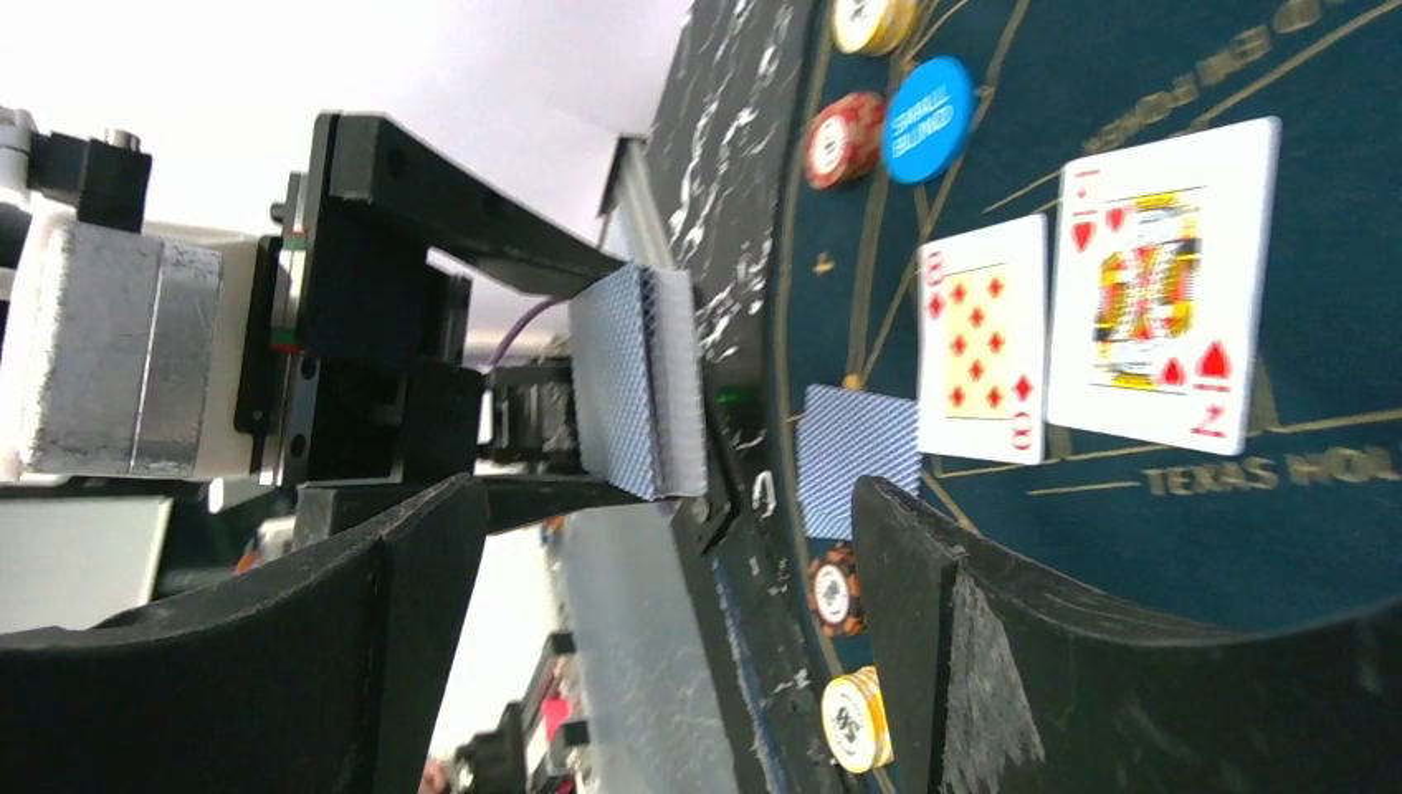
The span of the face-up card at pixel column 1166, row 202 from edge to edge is 6 centimeters.
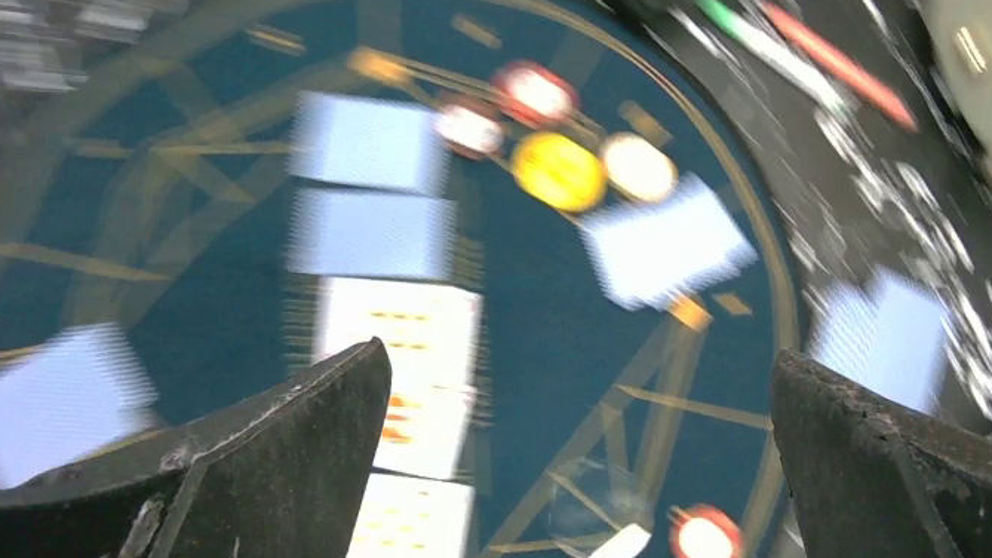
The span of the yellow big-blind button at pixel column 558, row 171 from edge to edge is 5 centimeters.
